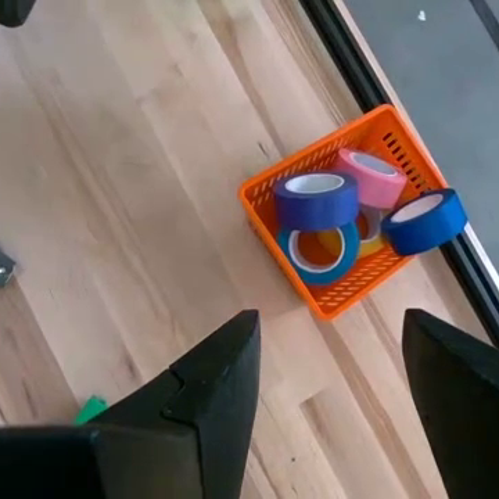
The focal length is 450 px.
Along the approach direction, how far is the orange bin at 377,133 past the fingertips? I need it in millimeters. 291 mm forward.
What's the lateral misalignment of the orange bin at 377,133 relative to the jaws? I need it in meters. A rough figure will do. Probably 0.06 m to the right.
